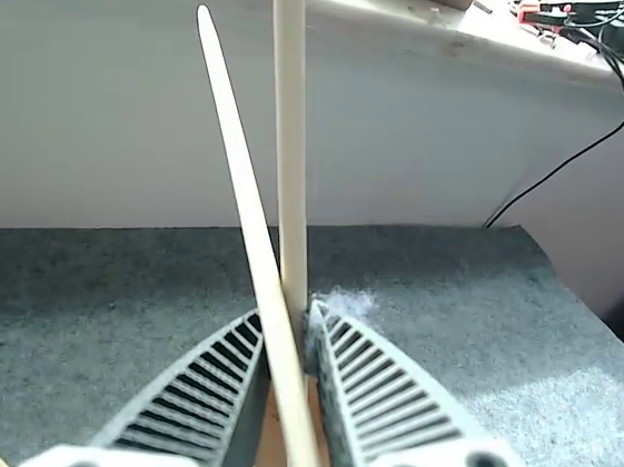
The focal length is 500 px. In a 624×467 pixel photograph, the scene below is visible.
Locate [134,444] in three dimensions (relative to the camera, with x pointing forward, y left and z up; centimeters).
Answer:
(8.3, 2.9, -3.5)

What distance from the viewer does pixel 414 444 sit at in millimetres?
81

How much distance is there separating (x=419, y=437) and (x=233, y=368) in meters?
0.042

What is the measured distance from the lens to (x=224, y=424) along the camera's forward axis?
3.54 inches

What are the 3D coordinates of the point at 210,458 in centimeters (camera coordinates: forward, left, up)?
(8.2, 1.6, -3.7)

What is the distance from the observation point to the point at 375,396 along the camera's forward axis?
0.304ft

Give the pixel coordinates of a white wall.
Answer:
(461, 123)

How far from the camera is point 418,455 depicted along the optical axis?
0.076m

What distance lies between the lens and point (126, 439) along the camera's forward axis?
0.083 metres

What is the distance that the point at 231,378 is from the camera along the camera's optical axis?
0.340 feet

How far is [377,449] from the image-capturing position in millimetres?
81

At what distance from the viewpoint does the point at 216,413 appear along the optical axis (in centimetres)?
9.3
